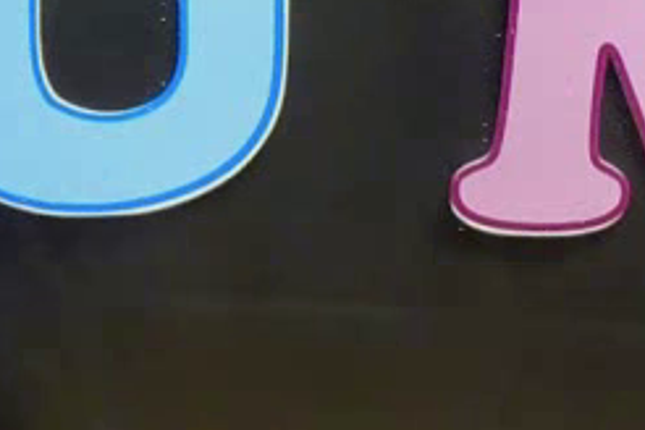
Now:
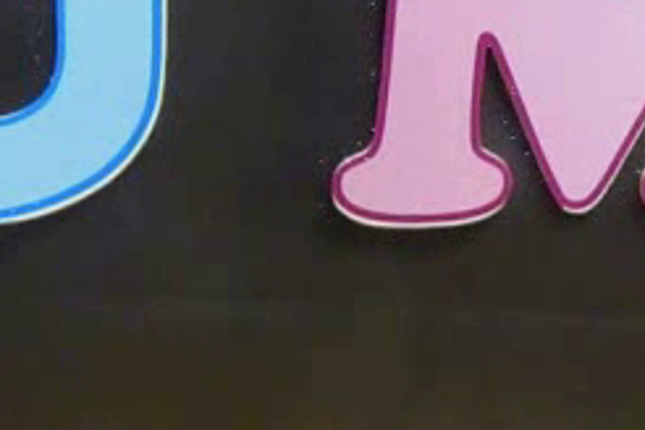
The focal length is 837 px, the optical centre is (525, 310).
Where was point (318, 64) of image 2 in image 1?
[440, 69]
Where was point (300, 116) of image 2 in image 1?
[420, 121]
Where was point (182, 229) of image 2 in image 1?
[300, 228]
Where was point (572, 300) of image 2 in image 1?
out of view
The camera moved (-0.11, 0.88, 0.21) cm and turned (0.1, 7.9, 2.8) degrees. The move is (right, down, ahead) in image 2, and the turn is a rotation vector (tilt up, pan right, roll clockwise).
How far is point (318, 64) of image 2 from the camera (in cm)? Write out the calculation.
Match in image 1: (440, 69)
Lens distortion: too large to triangulate
Depth ≈ 49.0 cm
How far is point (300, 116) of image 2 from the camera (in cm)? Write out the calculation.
Match in image 1: (420, 121)
Lens distortion: too large to triangulate
Depth ≈ 50.4 cm
